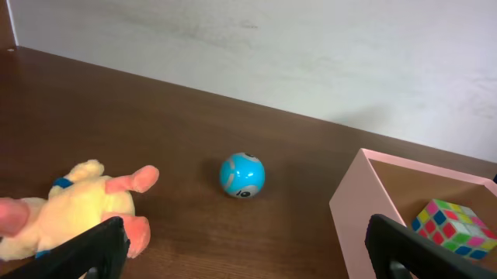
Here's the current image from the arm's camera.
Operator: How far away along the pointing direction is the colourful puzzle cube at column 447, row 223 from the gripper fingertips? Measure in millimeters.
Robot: ~163 millimeters
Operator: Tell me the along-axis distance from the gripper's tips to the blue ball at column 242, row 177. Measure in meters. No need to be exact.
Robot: ~0.19 meters
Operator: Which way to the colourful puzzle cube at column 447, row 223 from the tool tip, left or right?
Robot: right
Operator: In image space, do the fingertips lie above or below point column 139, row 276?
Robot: above
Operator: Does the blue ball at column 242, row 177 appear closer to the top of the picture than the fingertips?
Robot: yes
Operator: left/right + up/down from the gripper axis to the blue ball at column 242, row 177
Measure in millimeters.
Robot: 8 millimeters left / 105 millimeters down
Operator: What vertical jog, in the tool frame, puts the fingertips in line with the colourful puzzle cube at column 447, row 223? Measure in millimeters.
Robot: 158 millimeters down
